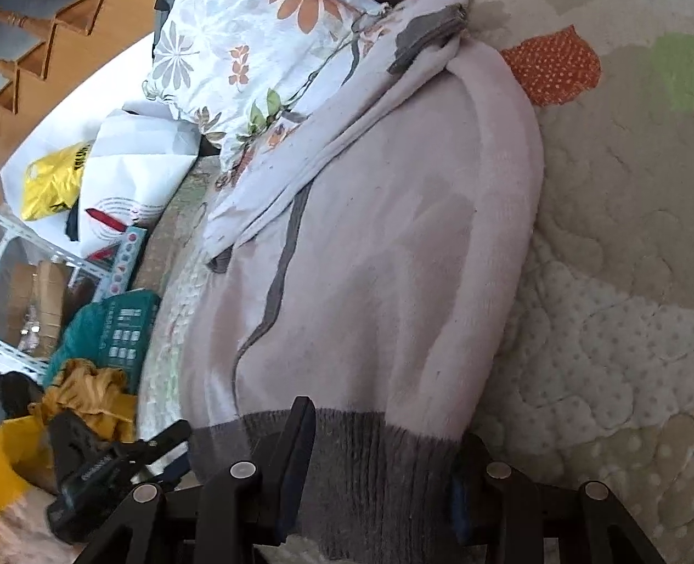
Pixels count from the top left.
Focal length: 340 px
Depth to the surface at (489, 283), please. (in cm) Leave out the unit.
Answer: 9.6
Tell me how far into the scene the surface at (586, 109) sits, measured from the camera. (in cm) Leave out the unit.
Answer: 10.6
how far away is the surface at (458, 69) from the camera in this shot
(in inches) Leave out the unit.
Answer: 6.6
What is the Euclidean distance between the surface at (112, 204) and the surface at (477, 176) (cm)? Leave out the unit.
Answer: 91.8
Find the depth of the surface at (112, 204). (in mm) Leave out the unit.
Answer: 725
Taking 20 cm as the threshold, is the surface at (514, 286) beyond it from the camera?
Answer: no
